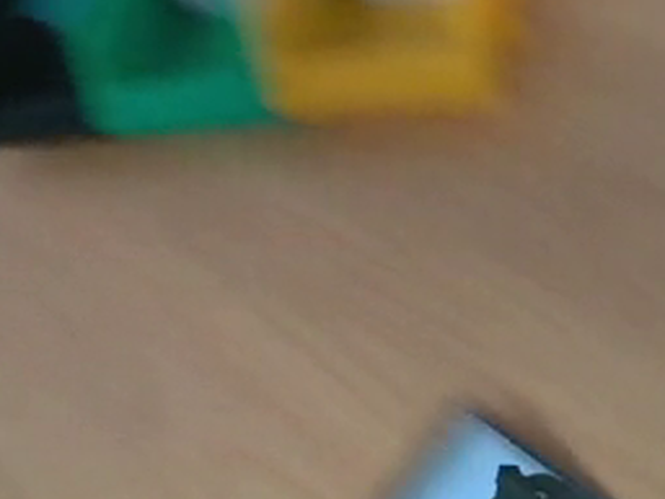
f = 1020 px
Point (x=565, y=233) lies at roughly 48.1 centimeters from the camera.
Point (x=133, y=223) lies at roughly 60.1 centimeters from the camera.
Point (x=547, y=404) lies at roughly 44.9 centimeters from the camera.
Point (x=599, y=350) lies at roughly 45.1 centimeters from the camera.
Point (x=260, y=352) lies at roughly 52.1 centimeters from the camera.
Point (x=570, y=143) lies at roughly 50.1 centimeters from the camera.
